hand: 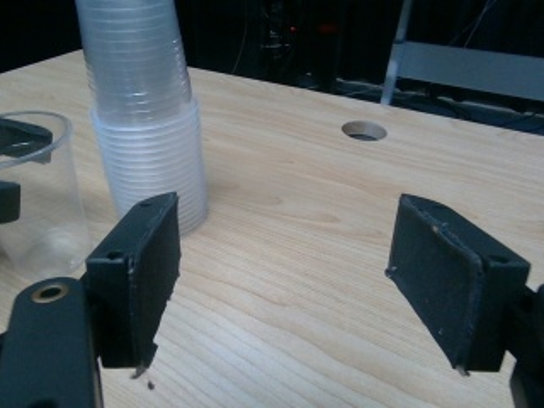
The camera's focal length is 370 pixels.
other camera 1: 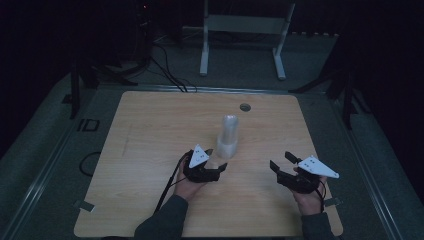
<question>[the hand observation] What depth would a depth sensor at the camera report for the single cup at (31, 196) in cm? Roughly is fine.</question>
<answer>20 centimetres.</answer>
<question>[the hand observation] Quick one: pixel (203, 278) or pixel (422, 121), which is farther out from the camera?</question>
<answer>Pixel (422, 121).</answer>
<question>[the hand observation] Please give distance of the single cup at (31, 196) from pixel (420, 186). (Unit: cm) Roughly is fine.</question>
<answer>30 centimetres.</answer>
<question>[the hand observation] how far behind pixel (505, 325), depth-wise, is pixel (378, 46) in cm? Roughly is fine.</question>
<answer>198 centimetres.</answer>
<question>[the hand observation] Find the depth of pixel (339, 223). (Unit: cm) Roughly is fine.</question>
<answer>29 centimetres.</answer>
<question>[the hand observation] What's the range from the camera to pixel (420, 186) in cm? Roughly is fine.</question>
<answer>34 centimetres.</answer>
